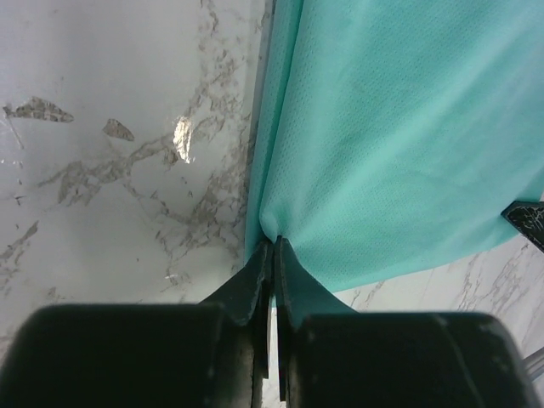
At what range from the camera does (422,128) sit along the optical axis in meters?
0.168

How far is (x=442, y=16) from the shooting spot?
5.69 inches

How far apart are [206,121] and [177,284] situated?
6.7cm

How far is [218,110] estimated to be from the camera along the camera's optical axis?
4.65 inches

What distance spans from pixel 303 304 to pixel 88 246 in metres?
0.078

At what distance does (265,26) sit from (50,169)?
84 millimetres

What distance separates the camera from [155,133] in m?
0.110

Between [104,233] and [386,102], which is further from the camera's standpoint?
[386,102]

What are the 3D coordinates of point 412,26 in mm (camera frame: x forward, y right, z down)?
(140, 58, -76)

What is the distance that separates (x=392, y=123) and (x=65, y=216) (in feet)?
0.452

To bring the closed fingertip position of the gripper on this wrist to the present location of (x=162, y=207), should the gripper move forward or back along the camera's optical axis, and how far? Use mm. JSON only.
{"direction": "back", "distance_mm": 28}

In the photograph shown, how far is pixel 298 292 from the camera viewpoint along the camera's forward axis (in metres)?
0.086

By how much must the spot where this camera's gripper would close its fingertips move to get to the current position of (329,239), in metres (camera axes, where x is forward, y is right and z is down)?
(0.016, 0.028, -0.002)

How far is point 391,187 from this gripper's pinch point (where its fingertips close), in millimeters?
72

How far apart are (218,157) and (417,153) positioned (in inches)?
4.26

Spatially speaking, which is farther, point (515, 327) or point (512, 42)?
point (515, 327)

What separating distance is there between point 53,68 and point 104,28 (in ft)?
0.058

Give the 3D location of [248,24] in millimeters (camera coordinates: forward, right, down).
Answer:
(112, -10, -62)

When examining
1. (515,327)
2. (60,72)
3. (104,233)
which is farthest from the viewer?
(515,327)

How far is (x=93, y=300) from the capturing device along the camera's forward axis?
0.120 m

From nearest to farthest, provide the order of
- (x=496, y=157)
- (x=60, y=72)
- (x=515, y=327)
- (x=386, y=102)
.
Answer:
(x=60, y=72) < (x=386, y=102) < (x=496, y=157) < (x=515, y=327)

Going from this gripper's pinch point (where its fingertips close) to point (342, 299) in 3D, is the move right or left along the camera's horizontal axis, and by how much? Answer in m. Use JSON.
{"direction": "right", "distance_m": 0.042}

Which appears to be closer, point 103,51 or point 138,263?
point 103,51

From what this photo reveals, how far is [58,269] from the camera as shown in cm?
11.0

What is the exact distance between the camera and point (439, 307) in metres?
0.281

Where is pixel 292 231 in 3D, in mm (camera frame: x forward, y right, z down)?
(151, 7, 12)

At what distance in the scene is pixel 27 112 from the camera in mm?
90
